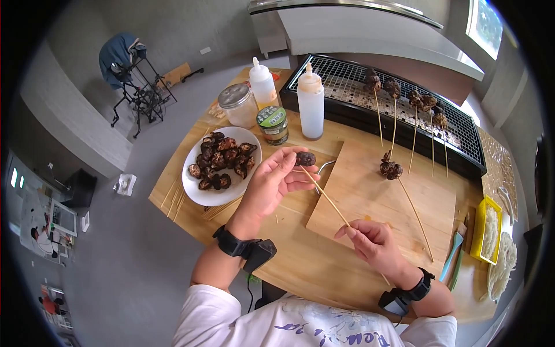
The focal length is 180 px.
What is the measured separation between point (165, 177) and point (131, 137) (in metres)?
2.192

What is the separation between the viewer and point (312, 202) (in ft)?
1.106

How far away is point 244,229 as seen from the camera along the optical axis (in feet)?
0.852

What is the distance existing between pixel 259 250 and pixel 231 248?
4.5 cm

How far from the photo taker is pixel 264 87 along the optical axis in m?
0.341

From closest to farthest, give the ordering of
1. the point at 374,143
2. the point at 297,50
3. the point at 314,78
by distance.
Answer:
the point at 314,78 < the point at 374,143 < the point at 297,50

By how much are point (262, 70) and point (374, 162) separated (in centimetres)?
29.8

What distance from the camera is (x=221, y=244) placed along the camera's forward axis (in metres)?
0.259

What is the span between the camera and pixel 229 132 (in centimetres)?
40.9

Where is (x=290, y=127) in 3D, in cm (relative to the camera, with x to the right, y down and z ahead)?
(3.1, -12.3, 43.1)

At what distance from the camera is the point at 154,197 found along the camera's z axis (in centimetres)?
41.2

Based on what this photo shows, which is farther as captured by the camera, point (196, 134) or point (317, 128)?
point (196, 134)

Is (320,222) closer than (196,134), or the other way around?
(320,222)

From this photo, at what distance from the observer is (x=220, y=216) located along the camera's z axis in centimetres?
35.4

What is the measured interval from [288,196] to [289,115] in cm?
21.5

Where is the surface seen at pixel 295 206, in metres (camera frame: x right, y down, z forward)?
(0.035, 0.057, 0.338)

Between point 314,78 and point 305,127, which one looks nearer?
point 314,78

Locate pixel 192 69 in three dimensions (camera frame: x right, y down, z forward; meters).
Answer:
(-1.288, -1.636, 2.090)

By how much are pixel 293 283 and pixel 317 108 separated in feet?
1.088

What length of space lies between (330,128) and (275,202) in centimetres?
24.1

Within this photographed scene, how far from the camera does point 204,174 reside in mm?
395

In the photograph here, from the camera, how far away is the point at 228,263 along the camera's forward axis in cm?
26.2

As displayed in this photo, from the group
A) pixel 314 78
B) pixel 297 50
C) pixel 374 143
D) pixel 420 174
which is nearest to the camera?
pixel 314 78
